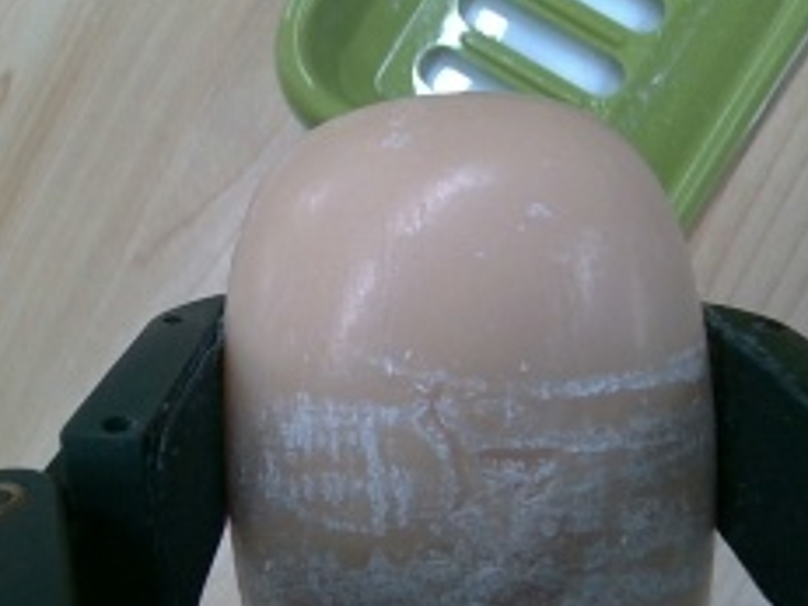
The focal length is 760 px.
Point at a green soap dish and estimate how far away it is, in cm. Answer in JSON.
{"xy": [645, 19], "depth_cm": 17.2}
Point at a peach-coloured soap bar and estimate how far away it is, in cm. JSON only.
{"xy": [470, 415], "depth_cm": 6.8}
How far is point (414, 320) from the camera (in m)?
0.067
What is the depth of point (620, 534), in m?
0.071
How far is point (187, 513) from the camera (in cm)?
7.2
